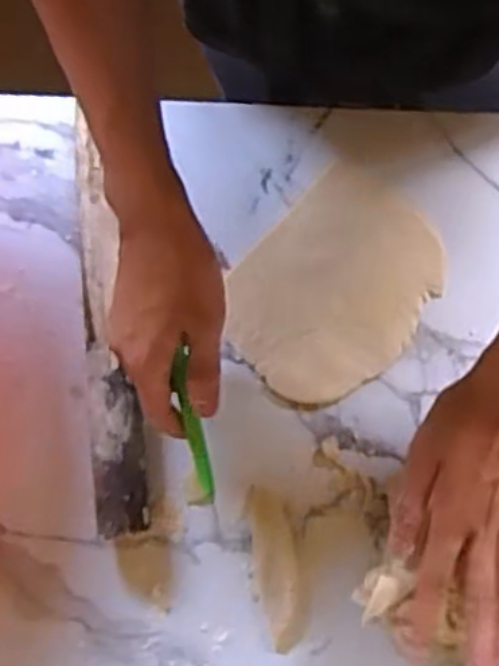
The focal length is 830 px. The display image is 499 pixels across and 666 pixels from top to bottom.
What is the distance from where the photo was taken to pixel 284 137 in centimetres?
61.3

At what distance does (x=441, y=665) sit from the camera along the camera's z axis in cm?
58.0

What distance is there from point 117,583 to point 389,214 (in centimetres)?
31.1

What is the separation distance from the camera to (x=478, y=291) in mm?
593

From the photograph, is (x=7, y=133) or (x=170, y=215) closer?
(x=170, y=215)

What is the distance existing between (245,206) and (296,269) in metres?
0.061

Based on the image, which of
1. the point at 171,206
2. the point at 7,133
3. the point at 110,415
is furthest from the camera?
the point at 7,133

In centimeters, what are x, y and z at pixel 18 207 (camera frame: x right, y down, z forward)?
(-17.0, -9.5, 62.8)

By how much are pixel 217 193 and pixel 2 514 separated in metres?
0.262

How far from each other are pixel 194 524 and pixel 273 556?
0.190 feet

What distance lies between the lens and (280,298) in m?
0.596

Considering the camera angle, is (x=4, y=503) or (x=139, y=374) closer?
(x=139, y=374)

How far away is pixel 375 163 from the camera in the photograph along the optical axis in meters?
0.604

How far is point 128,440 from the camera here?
573 mm

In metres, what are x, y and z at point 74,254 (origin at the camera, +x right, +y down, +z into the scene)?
(-0.128, -0.060, 0.627)

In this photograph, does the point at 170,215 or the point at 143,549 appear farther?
the point at 143,549

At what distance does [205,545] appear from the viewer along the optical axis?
0.597m

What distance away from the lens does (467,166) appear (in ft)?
1.953

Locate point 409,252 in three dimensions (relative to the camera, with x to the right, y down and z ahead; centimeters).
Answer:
(11.7, -5.9, 59.4)

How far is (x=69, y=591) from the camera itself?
602 millimetres

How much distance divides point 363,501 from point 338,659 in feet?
0.325

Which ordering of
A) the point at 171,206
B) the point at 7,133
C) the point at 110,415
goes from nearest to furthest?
the point at 171,206 < the point at 110,415 < the point at 7,133

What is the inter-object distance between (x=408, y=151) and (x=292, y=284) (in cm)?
13.3
